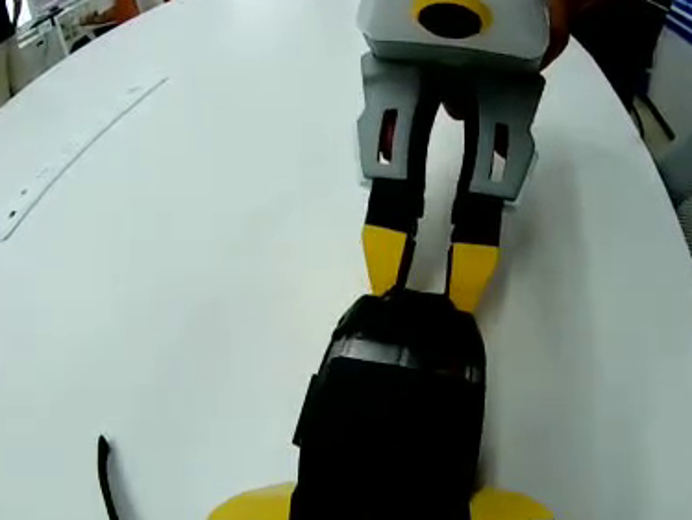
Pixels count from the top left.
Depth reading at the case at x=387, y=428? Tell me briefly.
Approximately 0.082 metres.
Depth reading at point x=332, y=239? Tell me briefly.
Approximately 0.235 metres.
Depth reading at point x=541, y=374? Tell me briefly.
Approximately 0.169 metres.
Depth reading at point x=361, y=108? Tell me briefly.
Approximately 0.339 metres.
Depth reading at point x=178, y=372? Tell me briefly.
Approximately 0.187 metres.
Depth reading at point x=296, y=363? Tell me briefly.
Approximately 0.186 metres.
